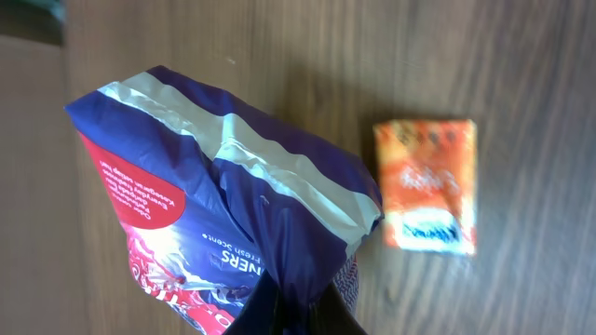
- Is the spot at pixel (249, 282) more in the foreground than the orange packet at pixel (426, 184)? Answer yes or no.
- Yes.
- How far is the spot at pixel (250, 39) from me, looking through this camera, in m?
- Its depth is about 0.236 metres.
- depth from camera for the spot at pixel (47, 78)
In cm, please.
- Maybe 33.4 centimetres.
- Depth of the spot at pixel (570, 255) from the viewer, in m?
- 0.166 metres, roughly.
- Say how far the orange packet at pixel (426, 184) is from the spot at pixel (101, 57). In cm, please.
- Just about 33.9 centimetres.
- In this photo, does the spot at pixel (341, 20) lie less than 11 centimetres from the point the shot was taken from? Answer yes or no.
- No.
